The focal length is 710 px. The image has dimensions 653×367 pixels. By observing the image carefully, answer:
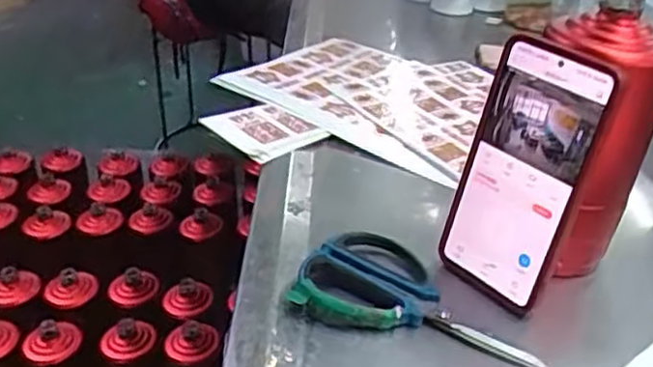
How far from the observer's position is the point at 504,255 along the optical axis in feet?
1.552

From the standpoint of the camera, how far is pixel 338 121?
26.88 inches

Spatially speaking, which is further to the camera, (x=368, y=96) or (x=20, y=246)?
(x=20, y=246)

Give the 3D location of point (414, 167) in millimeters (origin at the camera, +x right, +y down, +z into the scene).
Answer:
(79, -14, 637)

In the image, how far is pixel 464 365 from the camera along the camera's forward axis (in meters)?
0.428

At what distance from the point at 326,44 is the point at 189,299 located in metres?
0.465

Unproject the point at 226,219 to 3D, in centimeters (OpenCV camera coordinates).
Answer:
(-17.8, 6.5, 127.8)

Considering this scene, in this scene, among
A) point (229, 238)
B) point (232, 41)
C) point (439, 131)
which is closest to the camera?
point (439, 131)

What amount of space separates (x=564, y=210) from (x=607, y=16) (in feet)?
0.425

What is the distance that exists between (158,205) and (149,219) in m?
0.037

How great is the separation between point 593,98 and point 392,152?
0.813 feet

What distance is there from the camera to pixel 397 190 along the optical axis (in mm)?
610

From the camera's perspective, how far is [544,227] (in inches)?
17.74

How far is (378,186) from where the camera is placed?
614 mm

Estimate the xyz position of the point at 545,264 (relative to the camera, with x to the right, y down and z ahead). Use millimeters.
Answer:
(140, 52, 457)

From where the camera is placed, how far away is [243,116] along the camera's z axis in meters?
0.661

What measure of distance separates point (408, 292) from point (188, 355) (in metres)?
0.609

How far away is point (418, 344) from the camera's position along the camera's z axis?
1.445 ft

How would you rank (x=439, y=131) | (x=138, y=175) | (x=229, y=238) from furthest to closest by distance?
(x=138, y=175)
(x=229, y=238)
(x=439, y=131)

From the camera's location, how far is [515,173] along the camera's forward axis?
46.5 cm

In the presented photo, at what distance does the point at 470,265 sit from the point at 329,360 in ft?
0.417

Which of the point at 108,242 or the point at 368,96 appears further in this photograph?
the point at 108,242

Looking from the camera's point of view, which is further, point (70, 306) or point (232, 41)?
point (232, 41)
